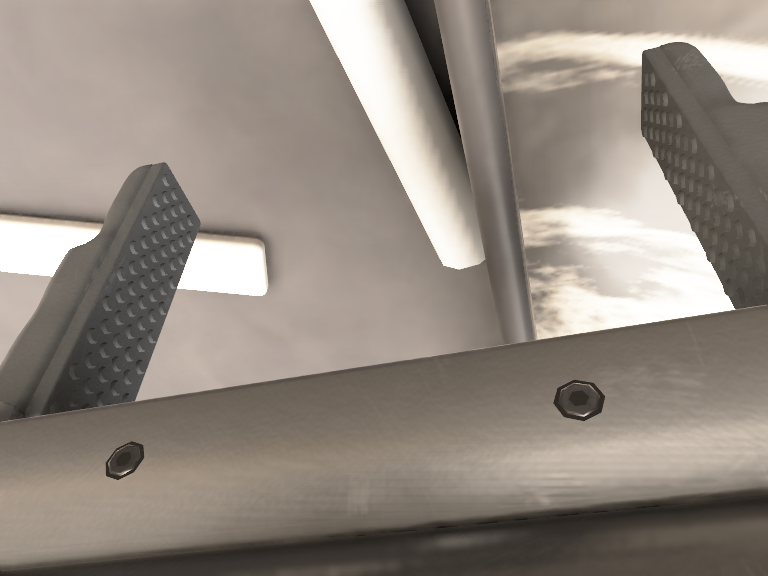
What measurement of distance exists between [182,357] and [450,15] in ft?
0.755

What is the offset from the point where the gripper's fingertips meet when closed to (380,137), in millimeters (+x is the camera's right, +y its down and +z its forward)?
(-4, -8, 27)

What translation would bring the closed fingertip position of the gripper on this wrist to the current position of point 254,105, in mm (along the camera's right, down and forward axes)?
(-43, -22, 43)

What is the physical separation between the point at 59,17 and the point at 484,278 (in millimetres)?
160

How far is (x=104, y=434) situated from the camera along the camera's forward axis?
76mm

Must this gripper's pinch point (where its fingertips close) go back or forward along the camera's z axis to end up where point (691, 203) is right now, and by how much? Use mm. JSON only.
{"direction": "back", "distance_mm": 33}

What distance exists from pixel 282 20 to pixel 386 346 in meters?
0.140

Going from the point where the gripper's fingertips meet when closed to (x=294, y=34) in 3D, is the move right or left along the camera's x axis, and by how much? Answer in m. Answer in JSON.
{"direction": "left", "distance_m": 0.028}

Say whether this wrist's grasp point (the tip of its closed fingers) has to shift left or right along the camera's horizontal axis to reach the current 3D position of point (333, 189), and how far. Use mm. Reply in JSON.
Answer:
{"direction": "left", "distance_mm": 20}

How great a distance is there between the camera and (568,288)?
250 mm

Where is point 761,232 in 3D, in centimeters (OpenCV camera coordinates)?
(5.3, -0.8, 8.9)

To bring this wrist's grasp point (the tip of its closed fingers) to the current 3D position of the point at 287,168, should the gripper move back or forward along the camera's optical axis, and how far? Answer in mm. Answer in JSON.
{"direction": "forward", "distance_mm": 58}

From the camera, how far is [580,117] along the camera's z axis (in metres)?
0.198

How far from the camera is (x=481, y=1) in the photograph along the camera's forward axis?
0.091 m

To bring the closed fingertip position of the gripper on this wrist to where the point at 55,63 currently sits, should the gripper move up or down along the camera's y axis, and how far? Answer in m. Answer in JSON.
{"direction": "up", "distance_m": 0.033}

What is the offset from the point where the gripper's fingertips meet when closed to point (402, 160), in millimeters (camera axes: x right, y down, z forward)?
(2, -2, 29)

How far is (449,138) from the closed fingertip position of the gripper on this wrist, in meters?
0.032

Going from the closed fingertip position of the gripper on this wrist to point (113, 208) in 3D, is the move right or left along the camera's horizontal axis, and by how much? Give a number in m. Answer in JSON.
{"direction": "left", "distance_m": 0.064}

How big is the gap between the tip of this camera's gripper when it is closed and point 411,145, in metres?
0.025

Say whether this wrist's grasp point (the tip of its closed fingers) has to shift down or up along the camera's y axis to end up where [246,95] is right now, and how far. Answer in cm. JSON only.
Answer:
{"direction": "up", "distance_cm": 2.4}
